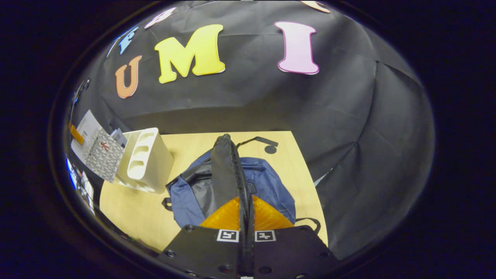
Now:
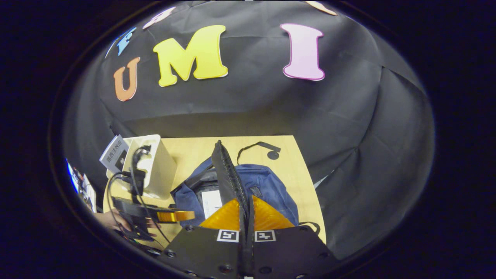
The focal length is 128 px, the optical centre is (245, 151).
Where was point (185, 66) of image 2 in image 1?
[184, 63]
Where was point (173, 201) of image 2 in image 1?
[168, 195]
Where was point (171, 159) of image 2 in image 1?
[168, 153]
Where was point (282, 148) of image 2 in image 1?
[280, 143]
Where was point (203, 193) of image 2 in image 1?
[198, 186]
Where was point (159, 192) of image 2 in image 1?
[155, 185]
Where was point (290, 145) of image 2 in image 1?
[288, 141]
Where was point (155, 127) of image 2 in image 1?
[154, 123]
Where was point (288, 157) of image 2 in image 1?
[286, 153]
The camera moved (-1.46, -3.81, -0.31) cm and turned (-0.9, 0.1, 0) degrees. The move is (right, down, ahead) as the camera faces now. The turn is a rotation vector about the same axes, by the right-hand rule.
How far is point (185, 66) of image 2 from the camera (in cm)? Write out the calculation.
Match in image 1: (184, 63)
Lens distortion: too large to triangulate
Depth by eye ≈ 37.6 cm
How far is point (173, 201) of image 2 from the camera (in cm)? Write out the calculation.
Match in image 1: (168, 195)
Lens distortion: too large to triangulate
Depth by eye ≈ 41.5 cm
